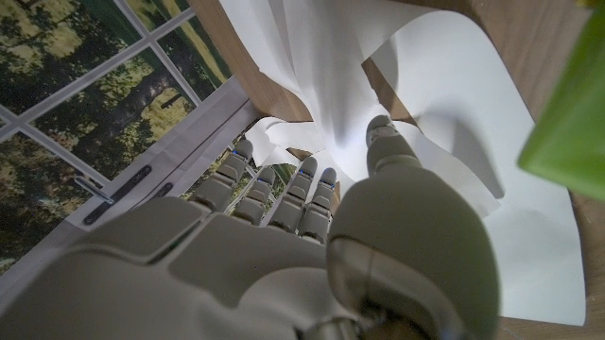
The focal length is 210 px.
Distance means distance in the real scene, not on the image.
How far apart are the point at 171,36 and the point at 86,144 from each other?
211 mm

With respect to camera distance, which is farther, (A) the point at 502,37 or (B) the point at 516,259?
(B) the point at 516,259

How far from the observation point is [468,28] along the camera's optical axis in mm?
126

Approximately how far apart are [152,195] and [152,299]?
44.4cm

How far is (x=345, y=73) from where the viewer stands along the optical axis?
0.533 feet

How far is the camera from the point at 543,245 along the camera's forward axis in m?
0.187

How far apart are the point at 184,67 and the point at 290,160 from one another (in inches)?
12.55

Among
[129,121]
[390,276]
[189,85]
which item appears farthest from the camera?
[189,85]

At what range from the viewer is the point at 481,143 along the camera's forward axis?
0.580 ft

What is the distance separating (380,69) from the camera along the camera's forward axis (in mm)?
192

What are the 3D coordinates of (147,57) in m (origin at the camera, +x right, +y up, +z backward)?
(-0.262, 0.183, -0.348)

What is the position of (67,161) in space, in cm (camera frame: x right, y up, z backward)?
(-36.4, 2.3, -32.1)

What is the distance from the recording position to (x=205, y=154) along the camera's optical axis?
459mm

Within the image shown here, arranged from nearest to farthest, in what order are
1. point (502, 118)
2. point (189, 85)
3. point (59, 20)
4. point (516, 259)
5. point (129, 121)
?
1. point (502, 118)
2. point (516, 259)
3. point (59, 20)
4. point (129, 121)
5. point (189, 85)

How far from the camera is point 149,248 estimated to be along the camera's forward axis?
0.183ft

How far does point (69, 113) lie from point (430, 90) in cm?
47.3

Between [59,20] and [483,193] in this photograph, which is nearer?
[483,193]

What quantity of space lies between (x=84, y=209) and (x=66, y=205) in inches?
0.82

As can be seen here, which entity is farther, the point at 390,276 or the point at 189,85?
the point at 189,85

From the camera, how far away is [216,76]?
0.430 meters

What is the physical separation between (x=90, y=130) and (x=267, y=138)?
0.309 metres

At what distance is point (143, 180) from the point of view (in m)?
0.391

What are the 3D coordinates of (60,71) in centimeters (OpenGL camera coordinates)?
(-34.1, 13.6, -29.2)
